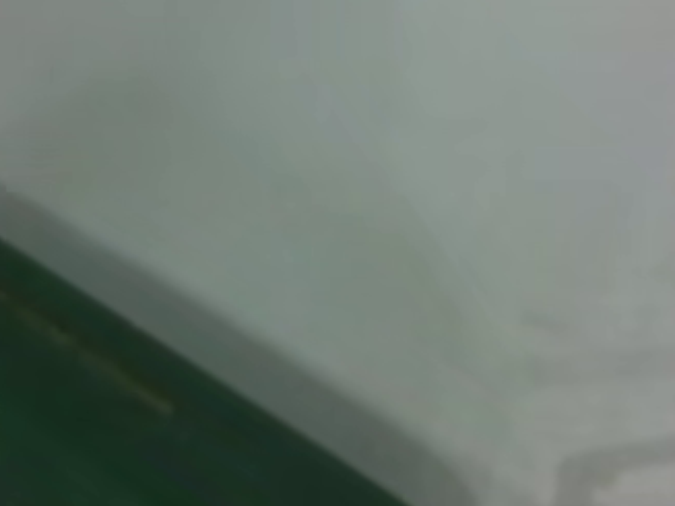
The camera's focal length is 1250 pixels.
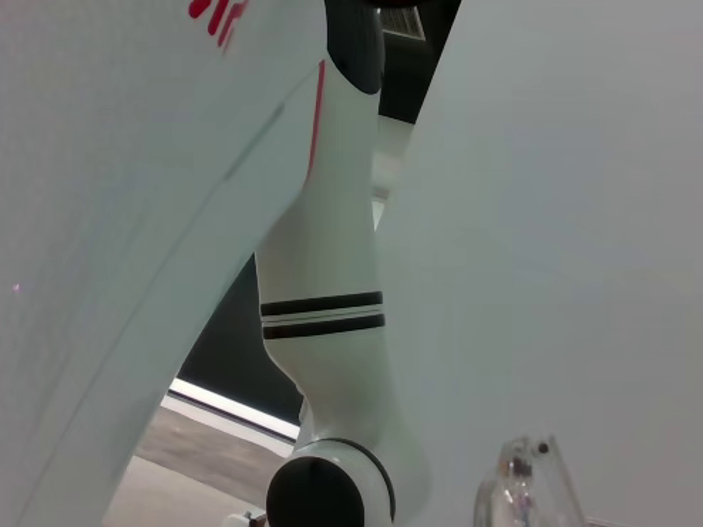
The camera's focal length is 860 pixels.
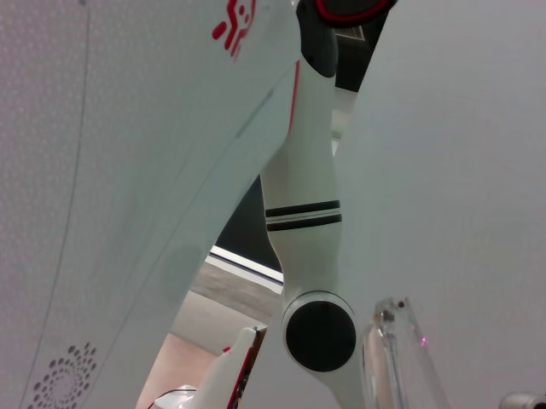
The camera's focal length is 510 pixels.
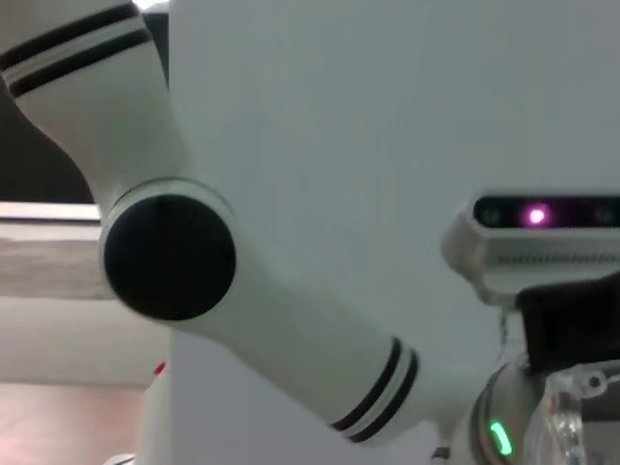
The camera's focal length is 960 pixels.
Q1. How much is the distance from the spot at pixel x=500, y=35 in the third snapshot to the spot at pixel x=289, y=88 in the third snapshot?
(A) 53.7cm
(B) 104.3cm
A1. A

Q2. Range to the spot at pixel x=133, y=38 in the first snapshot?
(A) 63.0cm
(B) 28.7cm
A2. B

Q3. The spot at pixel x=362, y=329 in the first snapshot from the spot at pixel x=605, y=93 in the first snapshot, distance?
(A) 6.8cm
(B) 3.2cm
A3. A

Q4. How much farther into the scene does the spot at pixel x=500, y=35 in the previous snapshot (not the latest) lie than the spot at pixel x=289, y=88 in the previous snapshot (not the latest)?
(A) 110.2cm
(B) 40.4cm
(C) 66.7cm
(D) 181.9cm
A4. B

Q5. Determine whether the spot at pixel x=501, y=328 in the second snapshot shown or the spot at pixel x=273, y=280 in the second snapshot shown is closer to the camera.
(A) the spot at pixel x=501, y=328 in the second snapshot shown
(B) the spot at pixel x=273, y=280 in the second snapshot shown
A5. B

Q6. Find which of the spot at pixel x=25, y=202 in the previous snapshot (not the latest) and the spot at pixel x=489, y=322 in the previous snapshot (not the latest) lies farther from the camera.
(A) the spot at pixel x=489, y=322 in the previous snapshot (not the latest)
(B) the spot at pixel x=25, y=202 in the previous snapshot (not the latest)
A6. A

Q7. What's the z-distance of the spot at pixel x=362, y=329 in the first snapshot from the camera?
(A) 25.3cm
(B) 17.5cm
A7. A

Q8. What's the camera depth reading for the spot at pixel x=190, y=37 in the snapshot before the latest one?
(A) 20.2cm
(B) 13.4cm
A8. A

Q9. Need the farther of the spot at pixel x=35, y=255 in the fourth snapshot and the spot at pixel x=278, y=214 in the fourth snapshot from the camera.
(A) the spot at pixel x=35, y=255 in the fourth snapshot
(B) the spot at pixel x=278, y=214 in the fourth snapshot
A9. A

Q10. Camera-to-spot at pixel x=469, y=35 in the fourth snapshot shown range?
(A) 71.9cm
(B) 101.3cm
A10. A

